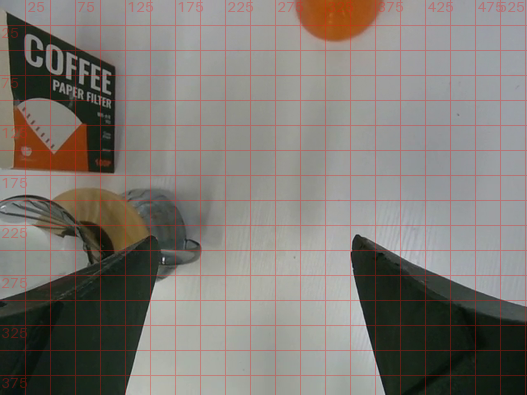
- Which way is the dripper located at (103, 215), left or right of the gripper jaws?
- left
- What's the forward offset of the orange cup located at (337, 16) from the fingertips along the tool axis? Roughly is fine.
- 277 millimeters
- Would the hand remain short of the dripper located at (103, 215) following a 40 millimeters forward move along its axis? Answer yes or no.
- yes
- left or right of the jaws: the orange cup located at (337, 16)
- right
